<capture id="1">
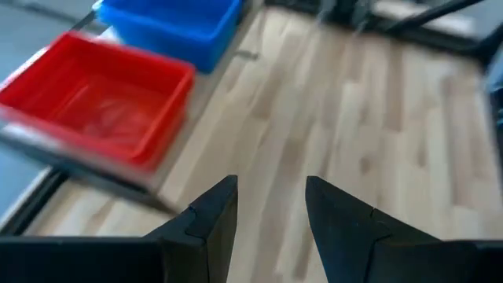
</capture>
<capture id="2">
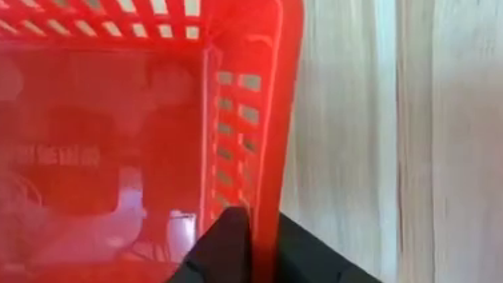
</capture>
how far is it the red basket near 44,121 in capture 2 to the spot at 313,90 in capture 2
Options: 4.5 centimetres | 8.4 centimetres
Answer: 8.4 centimetres
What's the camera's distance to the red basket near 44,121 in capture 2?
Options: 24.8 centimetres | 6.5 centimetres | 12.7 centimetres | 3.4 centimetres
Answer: 12.7 centimetres
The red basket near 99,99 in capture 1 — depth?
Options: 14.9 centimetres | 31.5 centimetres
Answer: 31.5 centimetres
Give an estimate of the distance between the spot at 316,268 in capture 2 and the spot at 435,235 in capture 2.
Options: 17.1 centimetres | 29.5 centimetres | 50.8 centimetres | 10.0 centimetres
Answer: 10.0 centimetres
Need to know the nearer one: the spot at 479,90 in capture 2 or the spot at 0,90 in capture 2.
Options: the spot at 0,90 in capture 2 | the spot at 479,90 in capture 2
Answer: the spot at 0,90 in capture 2
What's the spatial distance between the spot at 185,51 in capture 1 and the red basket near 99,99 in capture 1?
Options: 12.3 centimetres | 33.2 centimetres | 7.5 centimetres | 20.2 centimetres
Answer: 12.3 centimetres
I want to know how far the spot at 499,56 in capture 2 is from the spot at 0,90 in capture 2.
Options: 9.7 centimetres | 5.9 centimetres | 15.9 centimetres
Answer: 15.9 centimetres
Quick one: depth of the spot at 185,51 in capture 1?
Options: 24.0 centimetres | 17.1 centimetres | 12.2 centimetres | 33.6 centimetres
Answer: 33.6 centimetres
